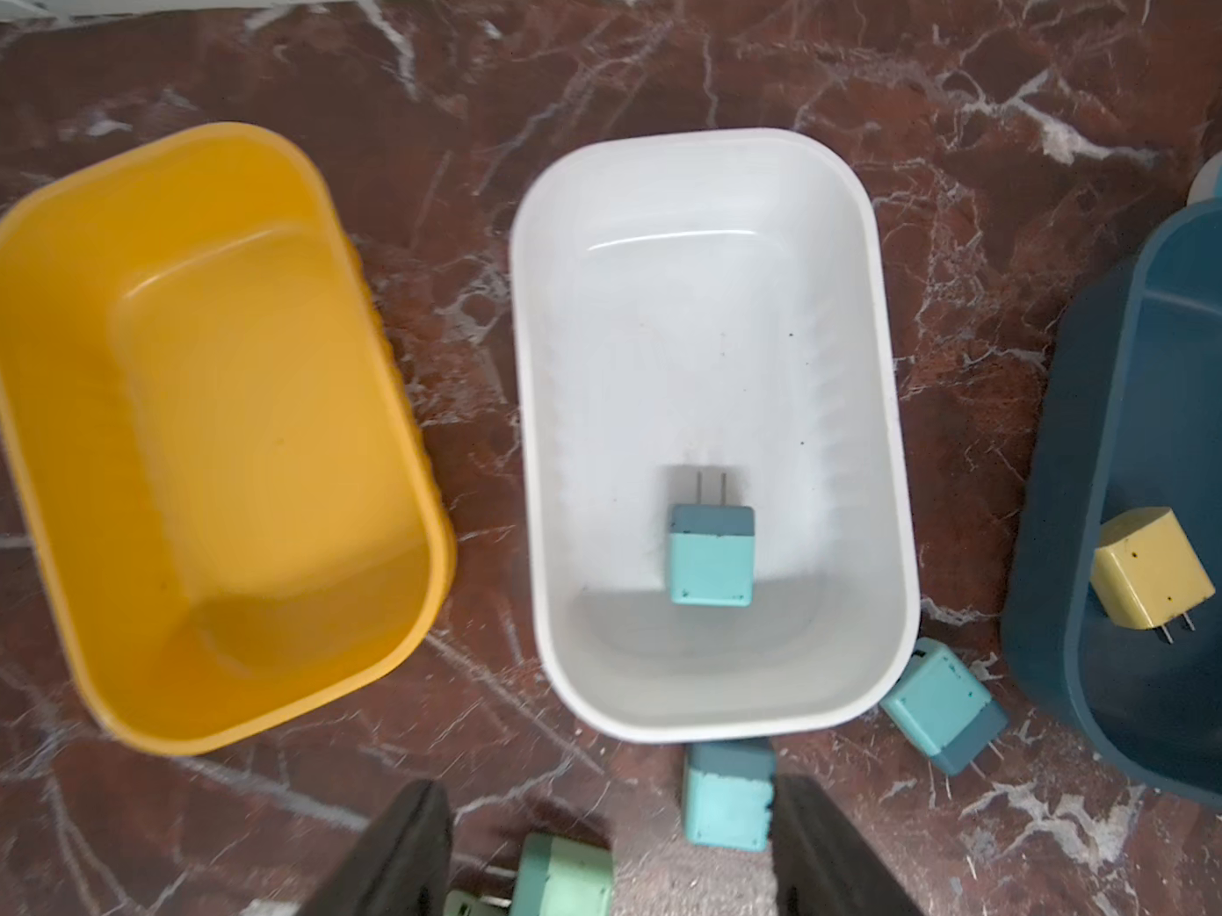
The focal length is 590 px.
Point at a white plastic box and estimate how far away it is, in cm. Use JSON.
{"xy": [695, 250], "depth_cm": 32.4}
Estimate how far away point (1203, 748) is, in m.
0.300
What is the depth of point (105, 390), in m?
0.307
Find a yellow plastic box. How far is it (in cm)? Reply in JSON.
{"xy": [220, 463], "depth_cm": 31.5}
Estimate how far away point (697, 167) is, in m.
0.279
